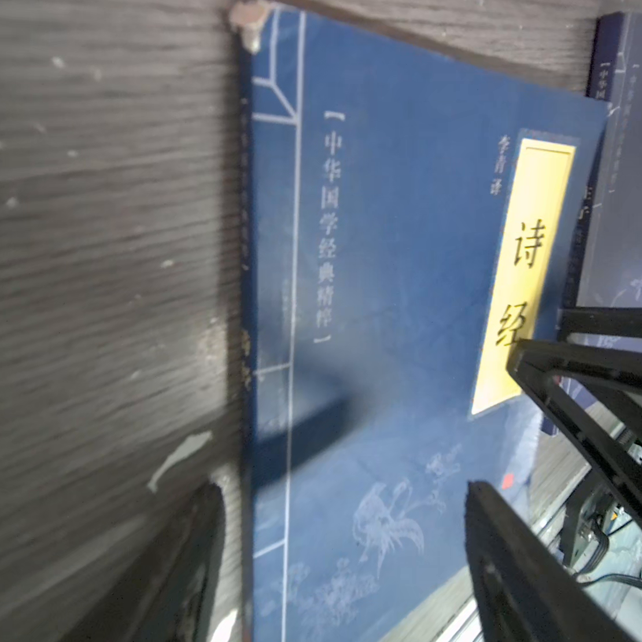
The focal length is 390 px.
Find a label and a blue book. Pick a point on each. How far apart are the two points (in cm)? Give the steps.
Label: pixel (543, 165), depth ≈ 13.4 cm
Blue book: pixel (416, 162), depth ≈ 9.8 cm
Offset in the image plane ≈ 5.2 cm
Depth offset = 13.4 − 9.8 = 3.6 cm
Straight-line distance = √(offset in the image plane² + depth offset²) = √(5.2² + 3.6²) = 6.3 cm
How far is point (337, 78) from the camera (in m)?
0.079
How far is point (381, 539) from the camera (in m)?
0.133
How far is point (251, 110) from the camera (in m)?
0.072
